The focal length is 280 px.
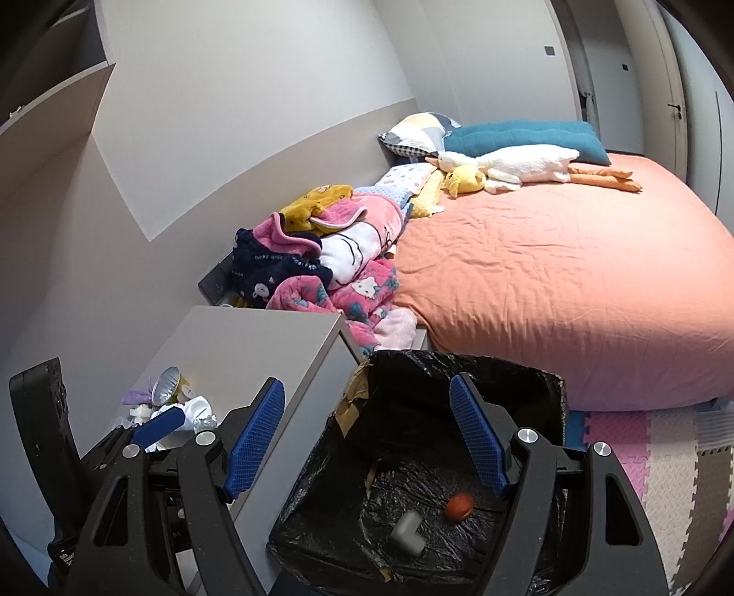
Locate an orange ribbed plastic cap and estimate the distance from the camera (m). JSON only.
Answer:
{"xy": [459, 504], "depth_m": 0.369}

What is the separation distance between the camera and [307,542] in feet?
0.900

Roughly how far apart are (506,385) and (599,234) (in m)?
0.791

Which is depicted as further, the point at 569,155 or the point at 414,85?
the point at 414,85

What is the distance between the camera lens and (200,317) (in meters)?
0.594

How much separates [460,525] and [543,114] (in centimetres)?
289.5

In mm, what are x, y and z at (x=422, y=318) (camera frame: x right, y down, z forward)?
(148, 28, 769)

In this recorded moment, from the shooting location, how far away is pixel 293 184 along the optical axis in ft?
3.124

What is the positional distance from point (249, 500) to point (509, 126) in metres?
2.094

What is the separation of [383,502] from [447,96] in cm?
287.2

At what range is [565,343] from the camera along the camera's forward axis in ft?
1.948

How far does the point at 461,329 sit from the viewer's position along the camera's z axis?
72.6 centimetres

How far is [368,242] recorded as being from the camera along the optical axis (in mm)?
847

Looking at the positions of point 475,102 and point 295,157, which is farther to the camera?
point 475,102

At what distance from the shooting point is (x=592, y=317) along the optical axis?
552 millimetres

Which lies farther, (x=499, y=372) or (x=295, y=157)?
(x=295, y=157)

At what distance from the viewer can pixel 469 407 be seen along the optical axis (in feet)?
0.312

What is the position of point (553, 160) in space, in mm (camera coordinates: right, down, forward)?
(882, -707, 984)
